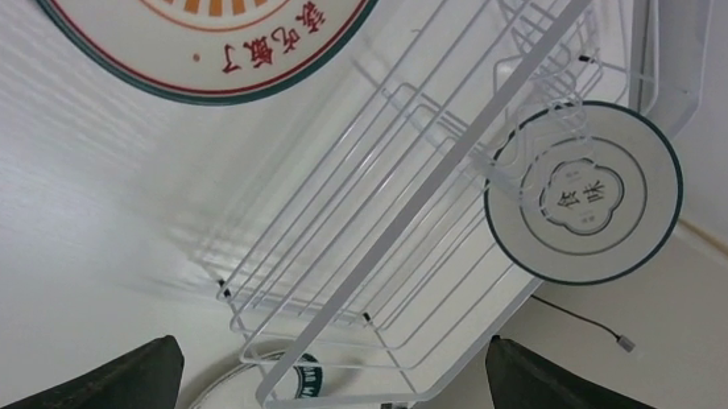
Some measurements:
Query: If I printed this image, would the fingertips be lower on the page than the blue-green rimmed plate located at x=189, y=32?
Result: Yes.
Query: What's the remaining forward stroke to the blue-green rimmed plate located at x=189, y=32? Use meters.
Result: Around 0.180 meters.
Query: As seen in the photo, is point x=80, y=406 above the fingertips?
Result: No.
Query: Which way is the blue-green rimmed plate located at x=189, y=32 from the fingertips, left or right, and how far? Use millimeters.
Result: 75 millimeters to the left.
